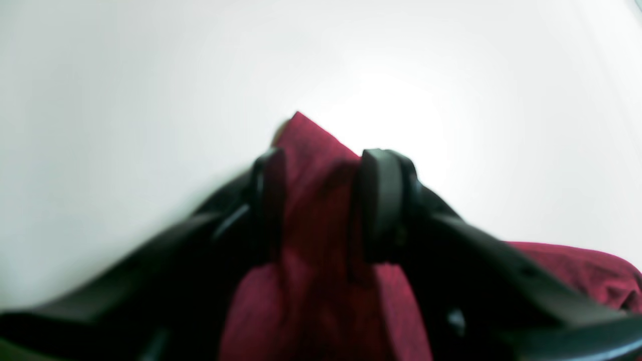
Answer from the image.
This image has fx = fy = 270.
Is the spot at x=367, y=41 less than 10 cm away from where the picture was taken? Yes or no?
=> no
